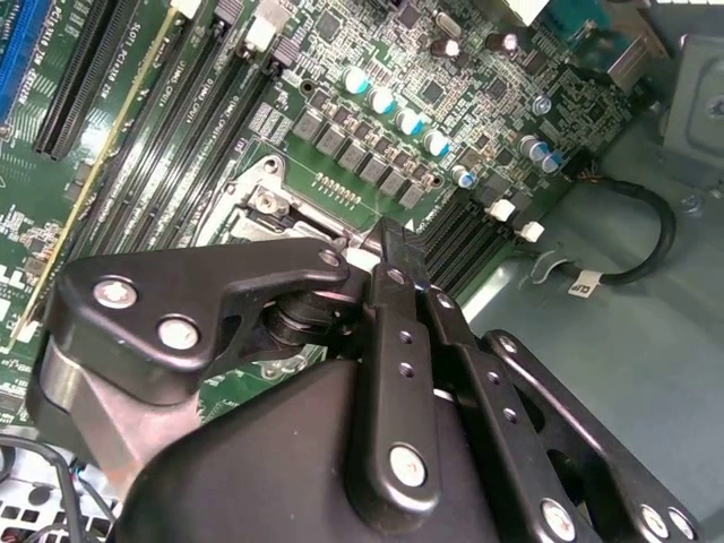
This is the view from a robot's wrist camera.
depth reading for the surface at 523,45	17.0 cm
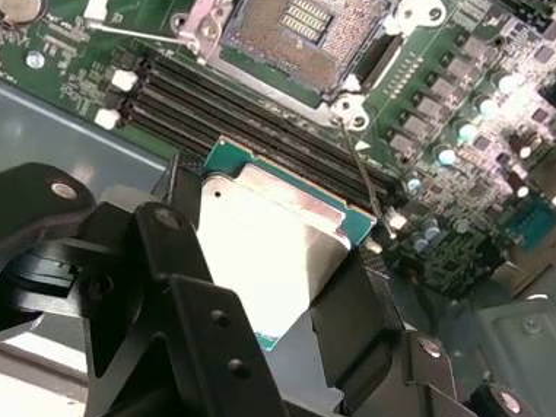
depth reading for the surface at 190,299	8.9 cm
